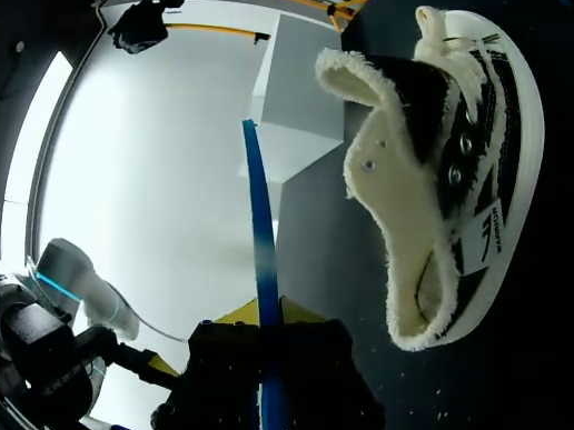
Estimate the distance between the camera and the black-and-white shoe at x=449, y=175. About 0.08 m.
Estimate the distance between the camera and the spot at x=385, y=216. About 0.15 m.
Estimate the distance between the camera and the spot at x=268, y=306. About 0.09 m.
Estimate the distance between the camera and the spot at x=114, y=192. About 1.27 m.
